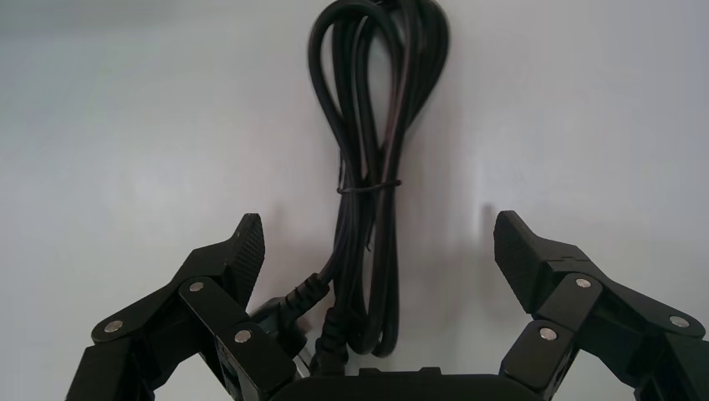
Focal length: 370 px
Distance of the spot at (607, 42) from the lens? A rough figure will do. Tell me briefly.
Estimated at 22 cm.
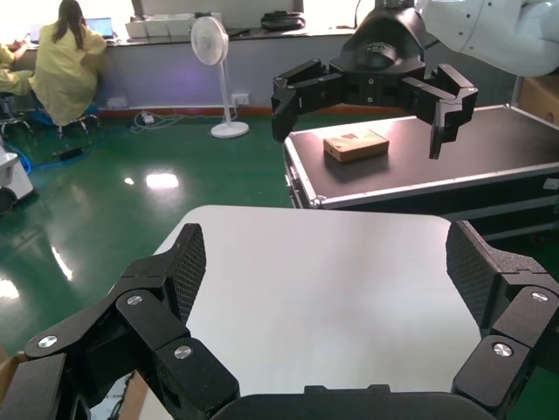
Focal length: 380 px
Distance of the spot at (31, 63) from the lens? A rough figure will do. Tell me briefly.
Estimated at 347 cm.
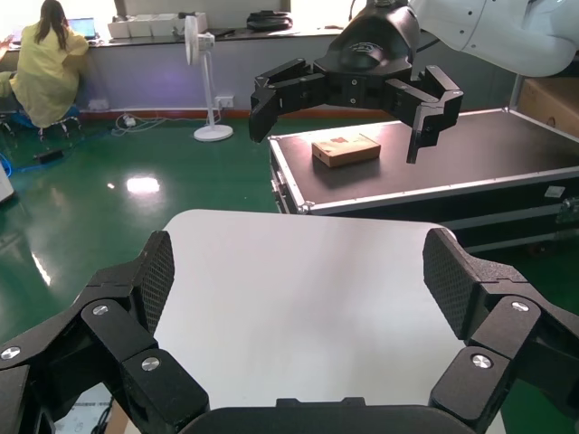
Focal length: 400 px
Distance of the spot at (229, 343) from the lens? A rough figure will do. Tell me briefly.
Estimated at 59 cm.
